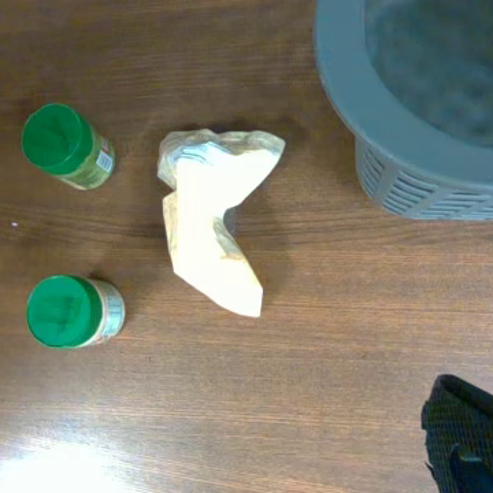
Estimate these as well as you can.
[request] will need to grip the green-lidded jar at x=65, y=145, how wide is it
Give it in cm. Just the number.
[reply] 6.1
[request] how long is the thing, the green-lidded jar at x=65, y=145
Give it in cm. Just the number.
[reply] 9.6
